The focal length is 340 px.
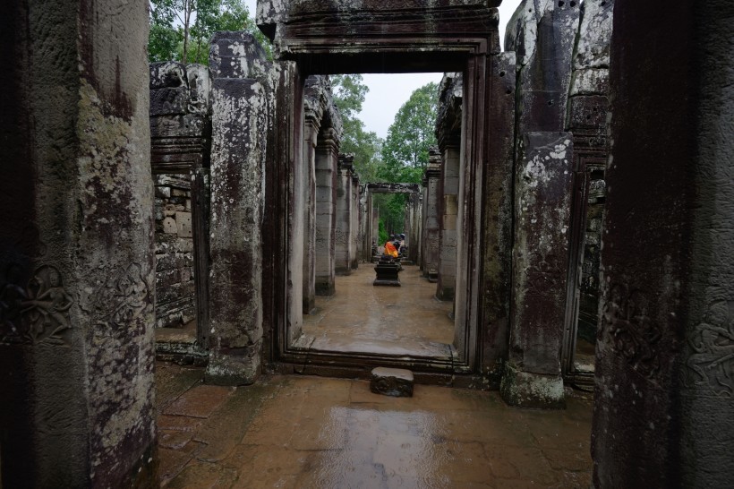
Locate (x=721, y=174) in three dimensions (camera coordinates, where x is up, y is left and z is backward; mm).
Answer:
(217, -1096, -1041)

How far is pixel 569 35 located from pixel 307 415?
427 cm

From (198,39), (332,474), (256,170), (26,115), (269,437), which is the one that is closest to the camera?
(26,115)

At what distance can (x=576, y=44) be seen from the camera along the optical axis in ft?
10.9

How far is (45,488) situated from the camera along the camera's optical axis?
56.4 inches

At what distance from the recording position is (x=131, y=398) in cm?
165

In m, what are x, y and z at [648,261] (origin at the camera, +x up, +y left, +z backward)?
(-0.06, -1.01, -1.21)

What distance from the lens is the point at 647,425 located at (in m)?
1.21

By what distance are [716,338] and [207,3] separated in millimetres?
13856

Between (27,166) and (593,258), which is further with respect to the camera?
(593,258)

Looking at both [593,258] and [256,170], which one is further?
[593,258]

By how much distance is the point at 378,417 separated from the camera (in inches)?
115

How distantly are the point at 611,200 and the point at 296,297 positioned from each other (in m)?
3.40

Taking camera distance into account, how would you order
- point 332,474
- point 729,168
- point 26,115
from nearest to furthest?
point 729,168, point 26,115, point 332,474

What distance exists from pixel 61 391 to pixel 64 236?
65cm

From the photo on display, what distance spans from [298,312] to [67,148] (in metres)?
3.17

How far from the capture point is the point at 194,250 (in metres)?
3.99

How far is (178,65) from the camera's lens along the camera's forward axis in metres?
4.39

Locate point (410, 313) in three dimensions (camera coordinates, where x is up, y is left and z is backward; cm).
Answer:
(-125, -79, -614)

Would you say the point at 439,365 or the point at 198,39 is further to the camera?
the point at 198,39

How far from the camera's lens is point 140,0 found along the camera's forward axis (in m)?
1.63

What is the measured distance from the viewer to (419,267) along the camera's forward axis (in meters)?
14.2

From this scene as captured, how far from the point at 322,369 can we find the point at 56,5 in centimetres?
345
